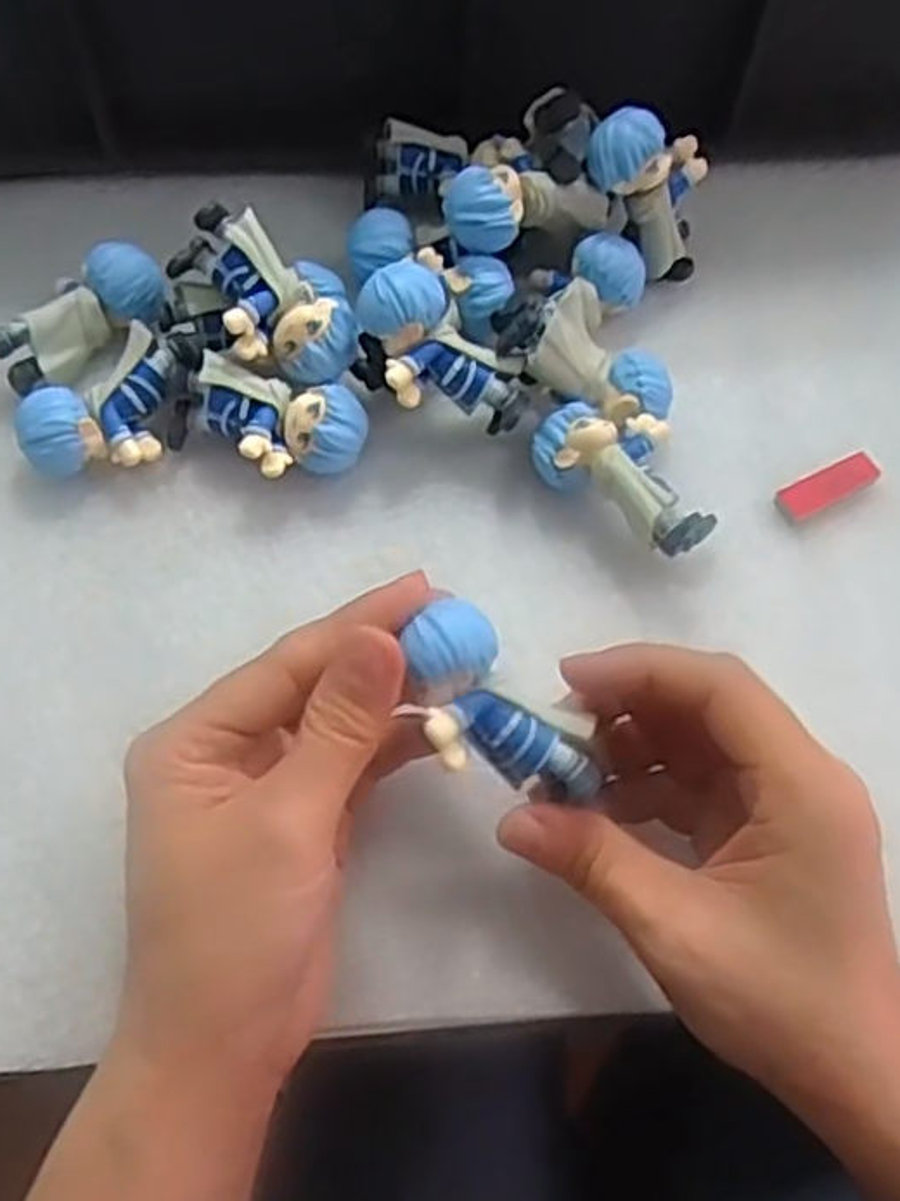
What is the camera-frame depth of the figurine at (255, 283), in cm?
35.2
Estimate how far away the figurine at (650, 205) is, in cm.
38.2
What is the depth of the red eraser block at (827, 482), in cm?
36.7
